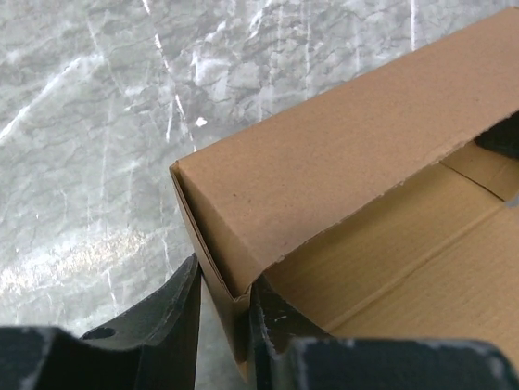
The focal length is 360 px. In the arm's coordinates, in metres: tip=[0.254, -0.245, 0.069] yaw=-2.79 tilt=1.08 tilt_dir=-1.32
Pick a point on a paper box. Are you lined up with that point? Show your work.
Paper box: pixel (343, 158)
Spot straight below the gripper: (225, 268)
Error right in the picture ≈ 0.036 m
Error up in the picture ≈ 0.036 m
Picture right, in the arm's axes = (cos(yaw), sin(yaw)) = (cos(-2.79), sin(-2.79)) = (-0.939, -0.344)
Picture up, in the arm's axes = (-sin(yaw), cos(yaw)) = (0.344, -0.939)
Move = error right * picture right + error up * picture up = 0.036 * (-0.939, -0.344) + 0.036 * (0.344, -0.939) = (-0.021, -0.046) m
New position = tip + move = (0.254, -0.245) + (-0.021, -0.046) = (0.233, -0.291) m
Distance to move = sqrt((-0.021)^2 + (-0.046)^2) = 0.051 m
Lined up (within 0.02 m)? 0.051 >= 0.02, so no
